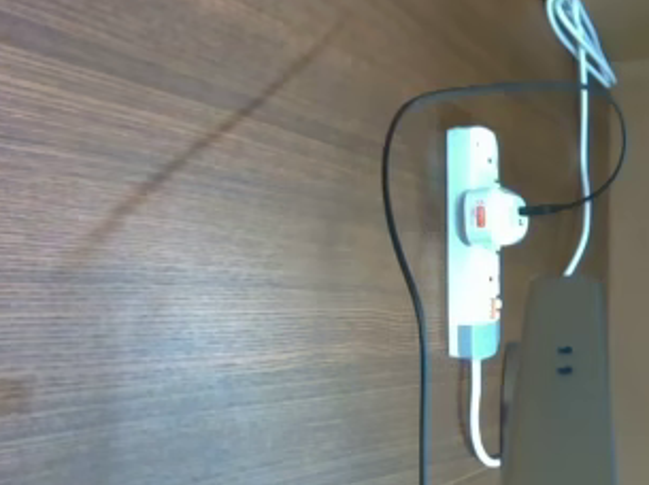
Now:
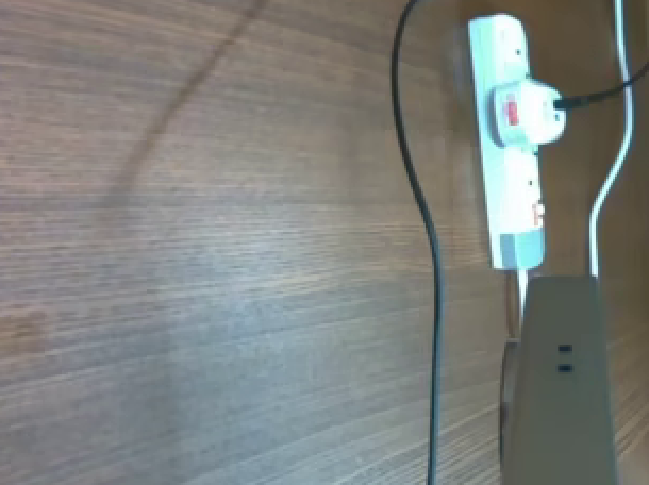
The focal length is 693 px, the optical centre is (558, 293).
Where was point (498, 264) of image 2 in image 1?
[454, 353]
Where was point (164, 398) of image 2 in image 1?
[132, 464]
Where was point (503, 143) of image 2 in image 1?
[469, 242]
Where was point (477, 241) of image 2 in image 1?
[436, 330]
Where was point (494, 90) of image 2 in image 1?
[465, 194]
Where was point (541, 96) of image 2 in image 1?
[508, 202]
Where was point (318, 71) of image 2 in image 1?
[308, 168]
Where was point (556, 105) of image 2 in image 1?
[521, 211]
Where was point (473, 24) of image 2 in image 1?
[451, 133]
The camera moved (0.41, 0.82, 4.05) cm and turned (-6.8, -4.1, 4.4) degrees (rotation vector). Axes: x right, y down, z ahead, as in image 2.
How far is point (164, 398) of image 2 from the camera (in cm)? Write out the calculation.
Match in image 1: (132, 464)
Lens distortion: small
Without the rotation = (132, 464) rotated by (6.8, 4.1, -4.4) degrees = (217, 402)
Parallax in x = 217 - 164 = 53 px
Pixels from centre = 217 - 558 = -341 px
Depth = (focal length · move right - pixels from centre · move ahead) / parallax = (693 · 0.41 - (-341) · 4.05) / 53 = (284.13 - (-1381.05)) / 53 = 1665.18 / 53 = 31.4 cm
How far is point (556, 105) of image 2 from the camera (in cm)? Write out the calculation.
Match in image 1: (521, 211)
Lens distortion: small
Without the rotation = (521, 211) rotated by (6.8, 4.1, -4.4) degrees = (561, 128)
Parallax in y = 128 - 105 = 23 px
Pixels from centre = 128 - 293 = -165 px
Depth = (focal length · move down - pixels from centre · move ahead) / parallax = (693 · 0.82 - (-165) · 4.05) / 23 = (568.26 - (-668.25)) / 23 = 1236.51 / 23 = 53.8 cm
